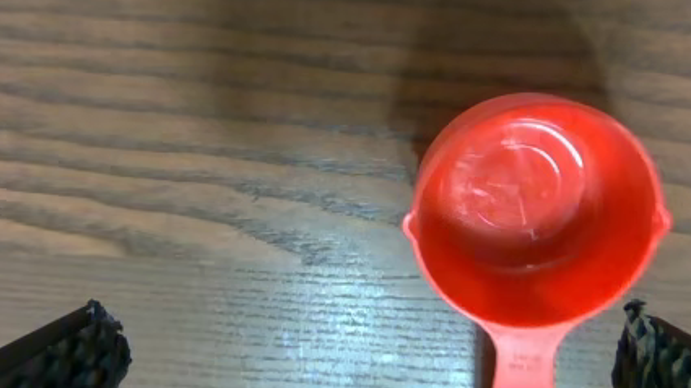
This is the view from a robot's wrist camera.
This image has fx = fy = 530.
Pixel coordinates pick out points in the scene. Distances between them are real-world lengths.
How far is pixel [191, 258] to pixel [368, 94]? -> 80 mm
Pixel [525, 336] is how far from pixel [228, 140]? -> 106 mm
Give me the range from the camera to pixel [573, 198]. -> 157 mm
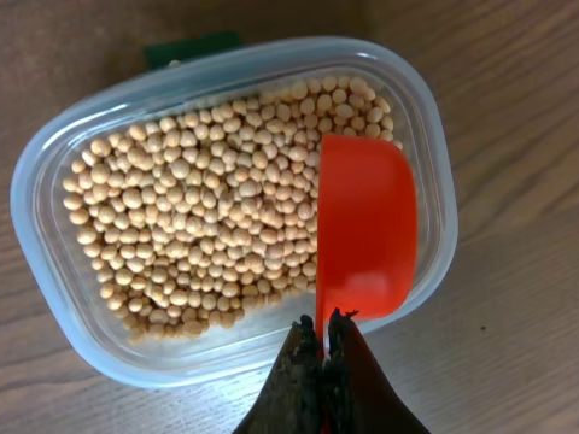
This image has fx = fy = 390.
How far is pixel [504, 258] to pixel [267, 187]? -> 175 mm
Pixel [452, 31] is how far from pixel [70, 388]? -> 299 mm
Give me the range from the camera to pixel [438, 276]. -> 160 mm
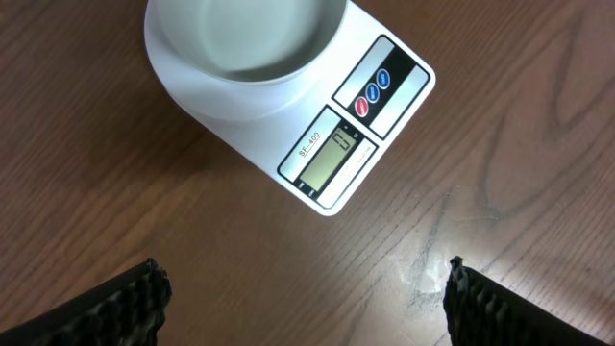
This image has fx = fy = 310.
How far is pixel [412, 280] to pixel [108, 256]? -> 264 mm
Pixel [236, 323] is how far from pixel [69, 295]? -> 146 mm
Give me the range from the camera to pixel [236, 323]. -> 267 mm
